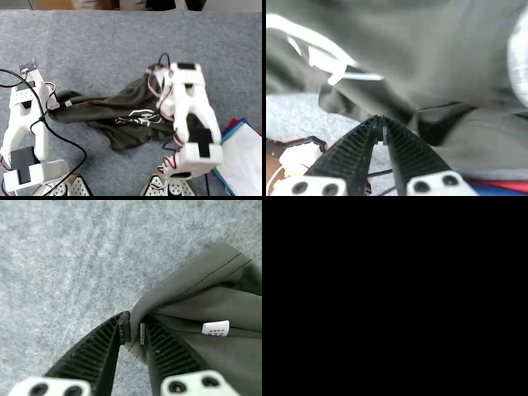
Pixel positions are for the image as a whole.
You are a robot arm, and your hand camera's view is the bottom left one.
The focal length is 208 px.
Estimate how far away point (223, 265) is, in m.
0.125
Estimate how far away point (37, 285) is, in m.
0.144
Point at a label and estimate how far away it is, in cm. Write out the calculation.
Pixel: (215, 328)
Edge pixels: (202, 328), (229, 328)
Size in the image = 229 - 202 = 27 px
True size ≈ 1.8 cm
Distance from the camera = focal length × true size / size in the image = 208 × 1.8 / 27 = 13.9 cm
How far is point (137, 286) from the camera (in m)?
0.145
